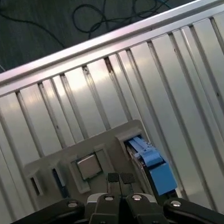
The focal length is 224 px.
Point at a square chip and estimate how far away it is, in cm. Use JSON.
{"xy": [88, 166], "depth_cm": 35.7}
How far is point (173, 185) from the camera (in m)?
0.22
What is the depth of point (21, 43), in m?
1.21
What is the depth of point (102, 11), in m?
1.24
